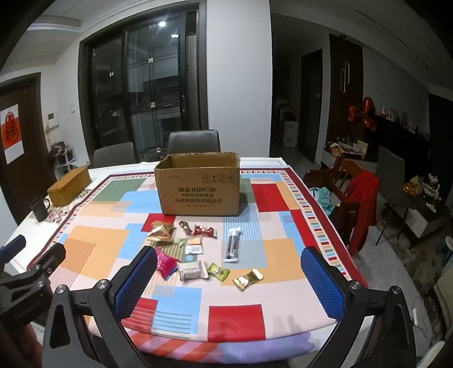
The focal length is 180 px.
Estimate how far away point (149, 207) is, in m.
0.55
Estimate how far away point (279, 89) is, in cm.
336.7
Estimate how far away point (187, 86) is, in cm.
139.1
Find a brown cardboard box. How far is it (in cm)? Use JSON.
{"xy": [197, 184], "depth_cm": 44.7}
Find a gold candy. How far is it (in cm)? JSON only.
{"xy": [243, 281], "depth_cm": 31.3}
